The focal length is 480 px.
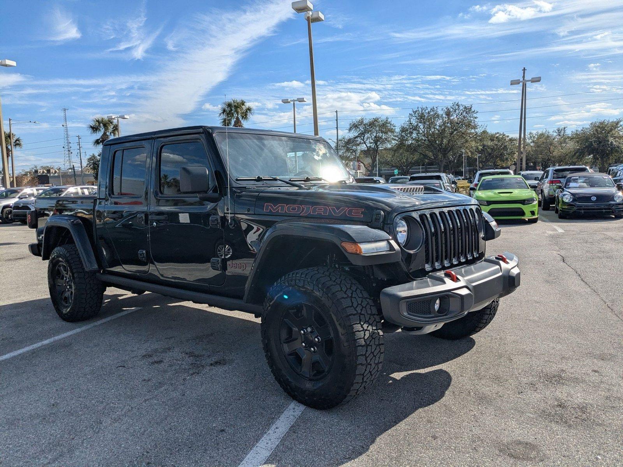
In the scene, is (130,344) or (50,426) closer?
(50,426)

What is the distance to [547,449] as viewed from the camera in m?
2.62

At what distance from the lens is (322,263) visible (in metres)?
3.55

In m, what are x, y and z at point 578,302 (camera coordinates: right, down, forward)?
(3.09, 0.80, 5.53)

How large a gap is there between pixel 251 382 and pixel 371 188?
1.76 m

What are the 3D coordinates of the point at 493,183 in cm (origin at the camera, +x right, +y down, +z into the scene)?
(572, -158, 1502)

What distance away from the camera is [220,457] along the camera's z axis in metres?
2.63

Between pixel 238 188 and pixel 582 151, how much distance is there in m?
54.5

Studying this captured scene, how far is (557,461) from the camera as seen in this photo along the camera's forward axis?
8.23 feet

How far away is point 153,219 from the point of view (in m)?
4.31

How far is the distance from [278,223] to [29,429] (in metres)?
2.04

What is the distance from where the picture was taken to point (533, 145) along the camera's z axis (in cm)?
7725

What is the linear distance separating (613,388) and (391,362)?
1.56 metres

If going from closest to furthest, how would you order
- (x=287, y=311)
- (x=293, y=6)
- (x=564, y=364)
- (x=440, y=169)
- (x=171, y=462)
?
1. (x=171, y=462)
2. (x=287, y=311)
3. (x=564, y=364)
4. (x=293, y=6)
5. (x=440, y=169)

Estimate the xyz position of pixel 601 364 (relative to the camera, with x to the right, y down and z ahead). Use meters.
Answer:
(2.28, 1.03, 3.76)

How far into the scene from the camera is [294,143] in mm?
4480

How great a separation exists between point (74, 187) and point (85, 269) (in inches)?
686

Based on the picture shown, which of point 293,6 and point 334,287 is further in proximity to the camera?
point 293,6

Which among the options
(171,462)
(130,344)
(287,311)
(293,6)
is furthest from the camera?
(293,6)

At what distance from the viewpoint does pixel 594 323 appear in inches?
187

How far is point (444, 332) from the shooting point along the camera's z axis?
4.38 metres

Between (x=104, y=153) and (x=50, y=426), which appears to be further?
(x=104, y=153)

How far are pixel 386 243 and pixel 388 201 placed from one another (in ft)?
1.29
